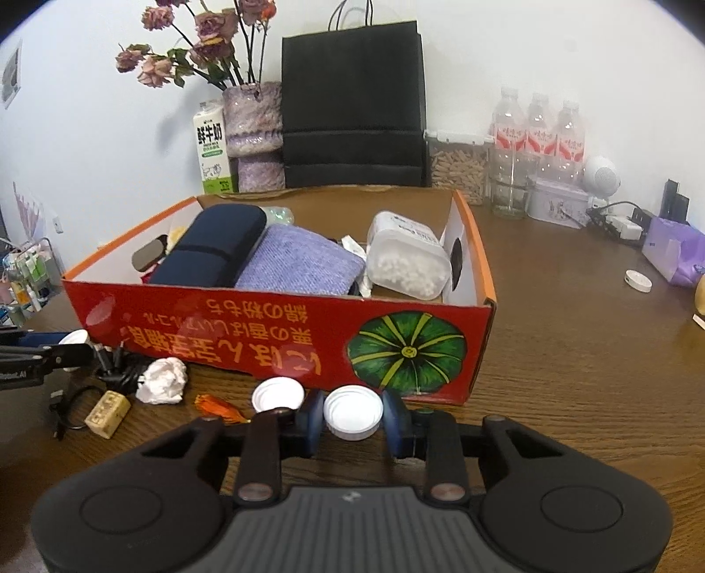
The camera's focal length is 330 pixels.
What's the range from the camera to the printed green pumpkin @ x=407, y=350 in cm?
16 cm
Checking: how far is the crumpled tissue @ x=162, y=380 from my camera right now in cm?
18 cm
Tell me the distance between the crumpled tissue @ x=162, y=380 and the printed green pumpkin @ x=407, y=350. [cm]
15 cm
Range to the milk carton @ x=213, y=149 in cm?
59 cm
Give me the range from the camera to the smaller white cap @ x=352, y=412. [cm]
12 cm
The surface at x=527, y=492 further away than the surface at x=311, y=139? True or false?
false
Please estimate how far the surface at x=178, y=356 lies from the smaller white cap @ x=352, y=412. [cm]
15 cm
